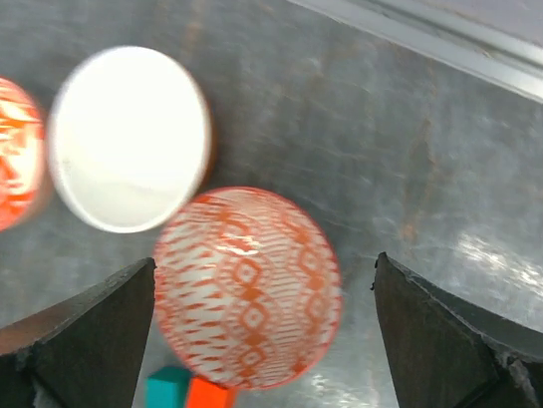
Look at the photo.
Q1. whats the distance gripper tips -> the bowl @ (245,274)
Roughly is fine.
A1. 99 mm

